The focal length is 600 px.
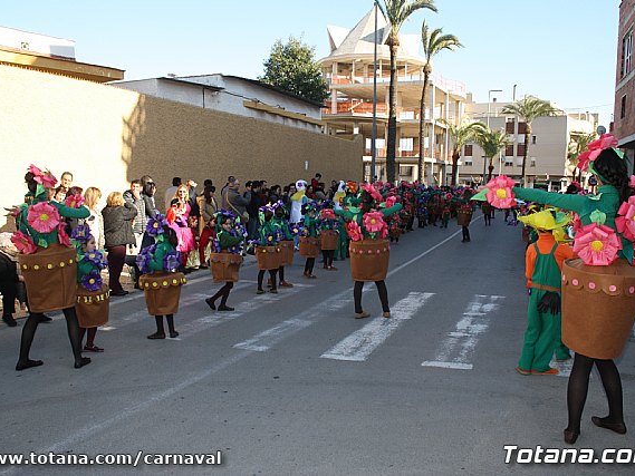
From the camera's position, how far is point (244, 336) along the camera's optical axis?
25.5 feet

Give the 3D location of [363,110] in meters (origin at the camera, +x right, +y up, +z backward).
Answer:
(4.05, 11.25, -52.81)

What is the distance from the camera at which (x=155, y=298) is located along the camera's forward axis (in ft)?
24.2

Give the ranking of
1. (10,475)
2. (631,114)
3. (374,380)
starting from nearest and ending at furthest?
(10,475) → (374,380) → (631,114)

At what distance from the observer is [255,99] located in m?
28.9

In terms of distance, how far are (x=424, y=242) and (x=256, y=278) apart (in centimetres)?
988

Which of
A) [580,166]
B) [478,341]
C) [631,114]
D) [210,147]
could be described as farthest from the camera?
[631,114]

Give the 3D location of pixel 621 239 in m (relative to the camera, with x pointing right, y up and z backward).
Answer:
(2.31, -0.01, -4.54)

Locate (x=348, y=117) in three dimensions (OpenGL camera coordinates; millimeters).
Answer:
(2747, 10593, -52466)

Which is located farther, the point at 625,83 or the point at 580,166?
the point at 625,83

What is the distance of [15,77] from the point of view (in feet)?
41.9

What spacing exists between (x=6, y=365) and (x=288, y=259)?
621 centimetres

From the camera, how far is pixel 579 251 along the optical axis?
14.7 ft

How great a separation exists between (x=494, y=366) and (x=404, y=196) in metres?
17.3

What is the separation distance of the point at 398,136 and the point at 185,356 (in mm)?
56258

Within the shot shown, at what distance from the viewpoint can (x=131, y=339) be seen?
7.58m

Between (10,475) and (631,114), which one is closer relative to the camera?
(10,475)

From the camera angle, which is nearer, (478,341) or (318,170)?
(478,341)

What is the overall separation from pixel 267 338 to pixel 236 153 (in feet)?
52.4

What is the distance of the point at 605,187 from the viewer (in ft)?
15.2

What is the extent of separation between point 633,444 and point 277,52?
1746 inches

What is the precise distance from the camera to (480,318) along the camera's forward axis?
901 cm

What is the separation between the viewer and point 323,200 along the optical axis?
1603 centimetres
